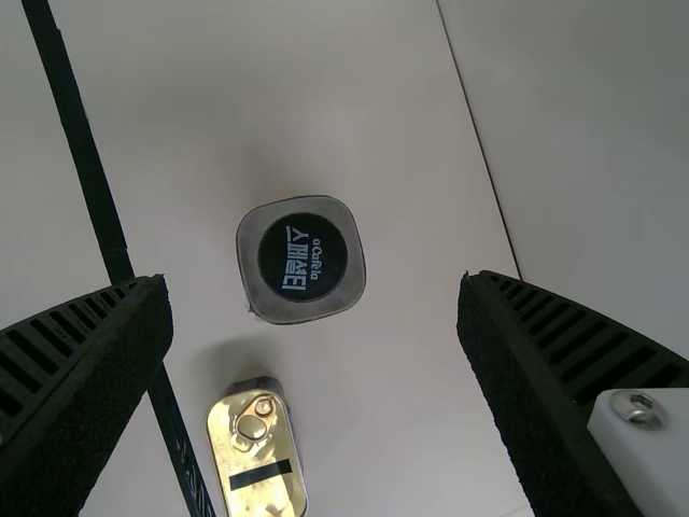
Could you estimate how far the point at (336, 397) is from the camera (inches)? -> 13.6
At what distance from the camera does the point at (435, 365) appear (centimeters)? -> 35.5
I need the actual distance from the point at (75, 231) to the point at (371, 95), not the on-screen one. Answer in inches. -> 10.2
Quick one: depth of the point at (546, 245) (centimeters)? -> 32.2
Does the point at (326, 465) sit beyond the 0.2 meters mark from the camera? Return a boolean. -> true
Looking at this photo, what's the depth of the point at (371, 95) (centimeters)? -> 35.2
